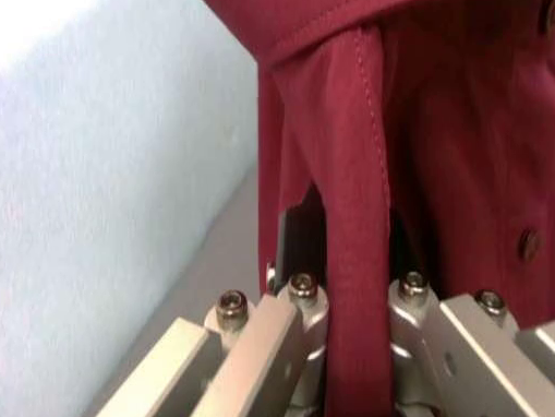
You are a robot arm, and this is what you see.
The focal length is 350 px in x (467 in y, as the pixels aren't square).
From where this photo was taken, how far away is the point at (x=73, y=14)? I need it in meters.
Looks like 0.445 m.
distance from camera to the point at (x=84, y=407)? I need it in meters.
0.552 m.
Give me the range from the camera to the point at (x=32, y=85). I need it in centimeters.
I'd estimate 42.7 cm.
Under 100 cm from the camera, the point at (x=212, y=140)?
Yes.
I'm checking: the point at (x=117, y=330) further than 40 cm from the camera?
Yes.
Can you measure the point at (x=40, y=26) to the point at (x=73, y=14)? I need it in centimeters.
Around 3.8 cm.
